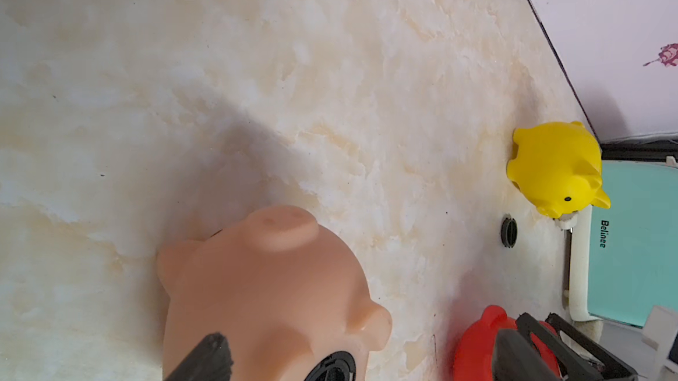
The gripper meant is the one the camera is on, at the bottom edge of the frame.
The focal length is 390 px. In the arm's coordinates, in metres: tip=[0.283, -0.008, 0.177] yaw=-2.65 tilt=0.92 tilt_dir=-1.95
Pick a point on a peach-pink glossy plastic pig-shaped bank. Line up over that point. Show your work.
Peach-pink glossy plastic pig-shaped bank: pixel (272, 285)
Spot straight below the gripper: (140, 251)
Offset right in the picture ≈ 0.027 m
Offset up in the picture ≈ -0.005 m
Picture right, in the arm's axes = (cos(yaw), sin(yaw)) = (cos(-2.65), sin(-2.65)) = (-0.882, -0.472)
Picture up, in the arm's axes = (-sin(yaw), cos(yaw)) = (0.472, -0.882)
Move = offset right × picture right + offset up × picture up = 0.027 × (-0.882, -0.472) + (-0.005) × (0.472, -0.882) = (-0.026, -0.008) m
New position = tip + move = (0.283, -0.008) + (-0.026, -0.008) = (0.257, -0.016) m
Length of the move = √((-0.026)² + (-0.008)²) = 0.027 m
Lined up already (within 0.02 m)? 0.027 ≥ 0.02, so no
